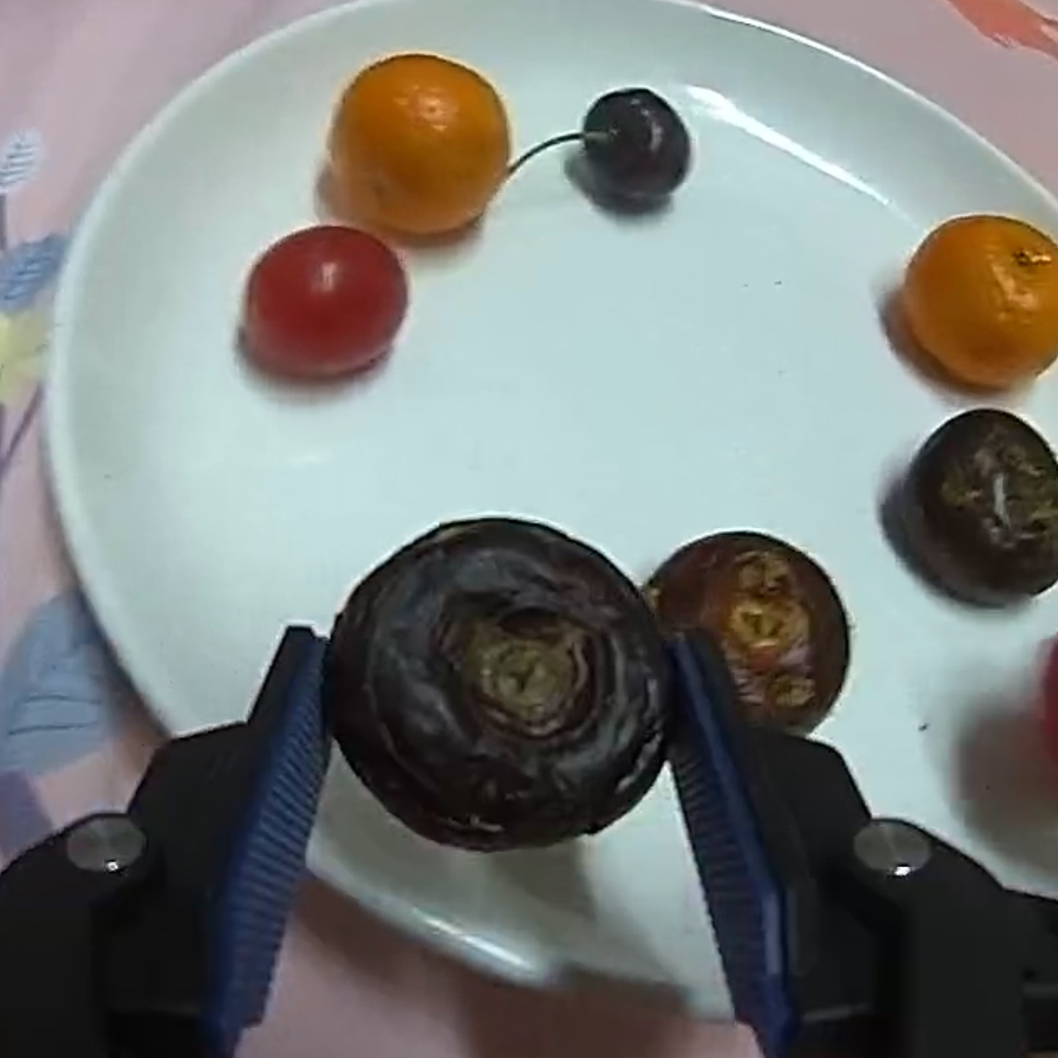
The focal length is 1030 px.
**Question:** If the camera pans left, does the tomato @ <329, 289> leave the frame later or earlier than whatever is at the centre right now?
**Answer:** Later

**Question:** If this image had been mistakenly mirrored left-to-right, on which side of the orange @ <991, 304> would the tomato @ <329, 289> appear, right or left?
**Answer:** Right

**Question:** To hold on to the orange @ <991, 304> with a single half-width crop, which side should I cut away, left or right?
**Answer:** Left

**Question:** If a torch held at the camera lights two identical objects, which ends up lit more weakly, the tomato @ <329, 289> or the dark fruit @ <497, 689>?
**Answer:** The tomato

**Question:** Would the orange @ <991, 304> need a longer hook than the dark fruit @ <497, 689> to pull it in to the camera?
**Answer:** Yes

